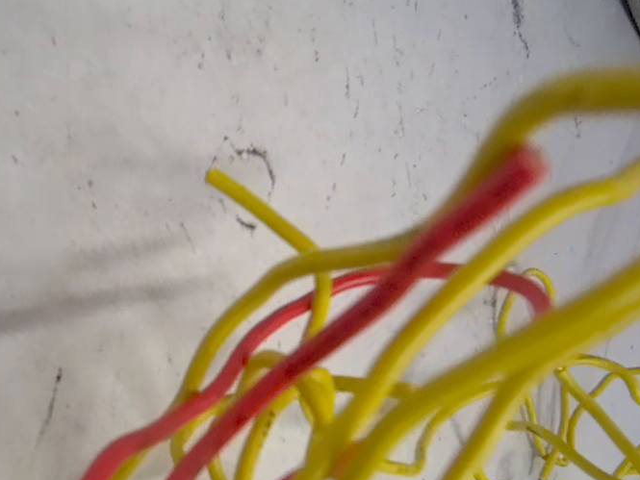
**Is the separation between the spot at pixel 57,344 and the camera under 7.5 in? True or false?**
true

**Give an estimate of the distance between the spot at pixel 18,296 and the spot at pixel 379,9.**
around 6.3 in

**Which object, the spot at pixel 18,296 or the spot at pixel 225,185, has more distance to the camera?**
the spot at pixel 225,185

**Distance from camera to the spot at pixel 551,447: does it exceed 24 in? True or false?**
false

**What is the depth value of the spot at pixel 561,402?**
around 11.9 in

